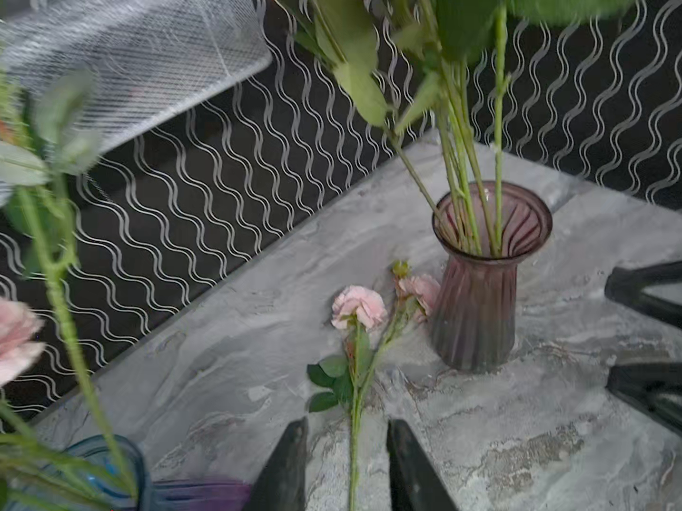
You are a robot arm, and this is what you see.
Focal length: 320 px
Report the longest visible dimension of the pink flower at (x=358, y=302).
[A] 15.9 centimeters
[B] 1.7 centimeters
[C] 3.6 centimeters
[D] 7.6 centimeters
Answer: D
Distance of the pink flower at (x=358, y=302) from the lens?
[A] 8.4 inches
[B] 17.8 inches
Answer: B
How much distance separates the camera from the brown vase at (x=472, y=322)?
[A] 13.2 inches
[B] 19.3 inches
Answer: A
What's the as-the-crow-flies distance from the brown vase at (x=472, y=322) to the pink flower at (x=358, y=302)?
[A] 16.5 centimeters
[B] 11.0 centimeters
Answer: A
